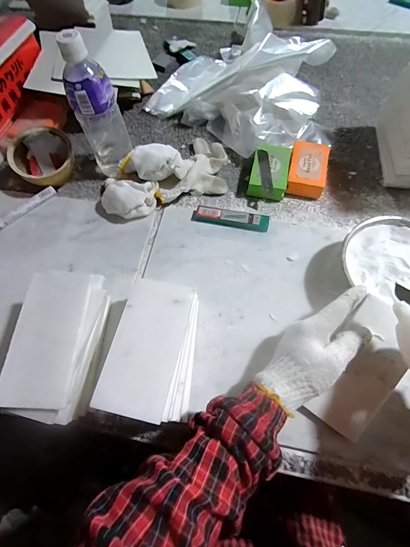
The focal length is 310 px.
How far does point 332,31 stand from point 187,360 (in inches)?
31.93

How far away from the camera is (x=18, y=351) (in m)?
0.331

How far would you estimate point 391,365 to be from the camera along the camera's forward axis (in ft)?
1.097

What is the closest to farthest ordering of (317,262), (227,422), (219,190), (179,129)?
(227,422) < (317,262) < (219,190) < (179,129)

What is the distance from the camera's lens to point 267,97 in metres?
0.524

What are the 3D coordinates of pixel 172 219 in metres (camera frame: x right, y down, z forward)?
(-0.052, -0.087, 0.488)

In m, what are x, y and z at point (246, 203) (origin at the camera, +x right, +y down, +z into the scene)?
(0.069, -0.115, 0.506)

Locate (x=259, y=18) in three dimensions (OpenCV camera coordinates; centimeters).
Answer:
(11.4, -53.0, 63.6)

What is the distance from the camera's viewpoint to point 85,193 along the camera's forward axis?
53.0 centimetres

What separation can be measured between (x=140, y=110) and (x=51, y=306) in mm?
443

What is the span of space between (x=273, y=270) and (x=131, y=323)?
0.215 meters

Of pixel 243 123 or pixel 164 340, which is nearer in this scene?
pixel 164 340

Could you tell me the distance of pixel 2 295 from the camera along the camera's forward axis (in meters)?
0.440

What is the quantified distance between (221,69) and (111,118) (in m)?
0.303

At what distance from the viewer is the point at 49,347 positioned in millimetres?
337

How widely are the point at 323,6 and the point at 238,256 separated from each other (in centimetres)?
63.2

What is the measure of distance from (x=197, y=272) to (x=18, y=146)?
0.356 metres

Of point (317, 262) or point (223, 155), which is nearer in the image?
point (317, 262)

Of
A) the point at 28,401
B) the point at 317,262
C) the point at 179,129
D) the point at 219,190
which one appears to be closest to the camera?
the point at 28,401

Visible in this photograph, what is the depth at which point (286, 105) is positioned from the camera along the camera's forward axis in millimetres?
535

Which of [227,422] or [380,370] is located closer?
[227,422]

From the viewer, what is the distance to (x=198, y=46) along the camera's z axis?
684 millimetres

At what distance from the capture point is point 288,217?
0.489 metres
